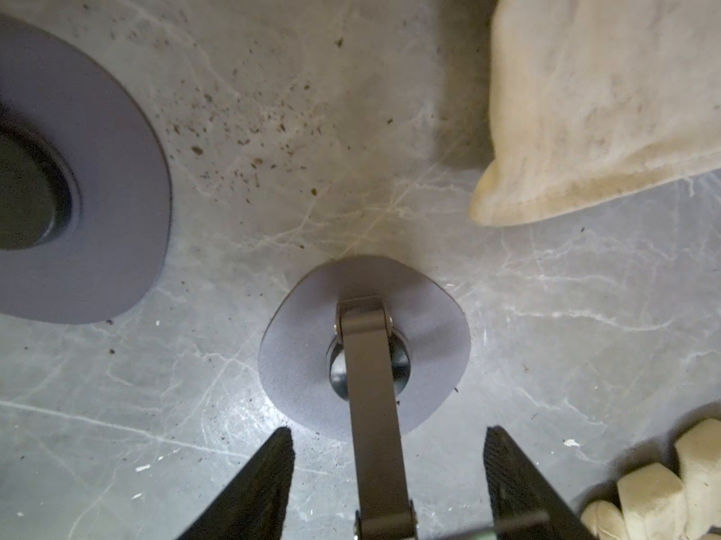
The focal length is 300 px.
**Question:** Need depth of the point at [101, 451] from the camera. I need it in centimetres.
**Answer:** 13.7cm

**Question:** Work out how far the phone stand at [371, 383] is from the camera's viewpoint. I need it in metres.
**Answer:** 0.095m

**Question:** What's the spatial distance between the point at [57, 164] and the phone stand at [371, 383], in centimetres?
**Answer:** 11.0cm

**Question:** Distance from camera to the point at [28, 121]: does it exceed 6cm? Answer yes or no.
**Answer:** yes

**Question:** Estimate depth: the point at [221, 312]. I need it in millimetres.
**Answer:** 119mm

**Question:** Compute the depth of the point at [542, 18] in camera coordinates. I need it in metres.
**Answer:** 0.071m

